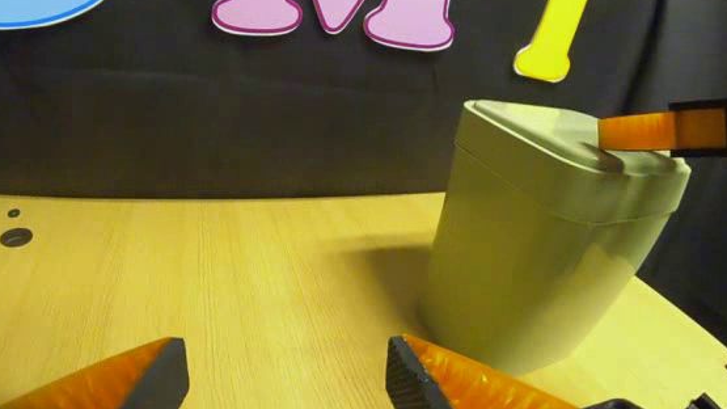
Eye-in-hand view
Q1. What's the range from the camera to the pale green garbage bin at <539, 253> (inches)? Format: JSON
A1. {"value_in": 12.8}

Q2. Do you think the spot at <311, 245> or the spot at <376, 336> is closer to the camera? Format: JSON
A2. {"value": "spot at <376, 336>"}

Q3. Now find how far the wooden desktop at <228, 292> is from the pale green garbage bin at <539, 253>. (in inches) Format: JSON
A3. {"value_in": 13.8}

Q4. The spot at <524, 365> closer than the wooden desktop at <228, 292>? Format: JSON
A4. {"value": true}

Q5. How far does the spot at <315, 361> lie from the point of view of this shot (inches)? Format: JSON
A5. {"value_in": 16.2}

